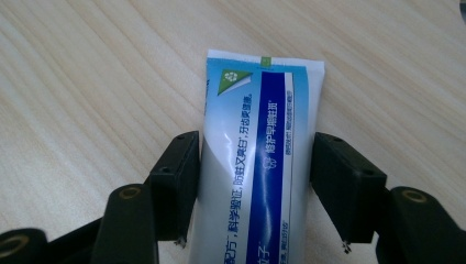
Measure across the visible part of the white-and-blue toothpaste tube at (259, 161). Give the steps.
Physical size ≈ 3.9 cm
Edges: (202, 157), (309, 166)
Size in the image = √((309 − 202)² + (166 − 157)²) = 107 px
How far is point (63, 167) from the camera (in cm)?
11.1
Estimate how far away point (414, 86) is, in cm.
12.7
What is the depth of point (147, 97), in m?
0.121
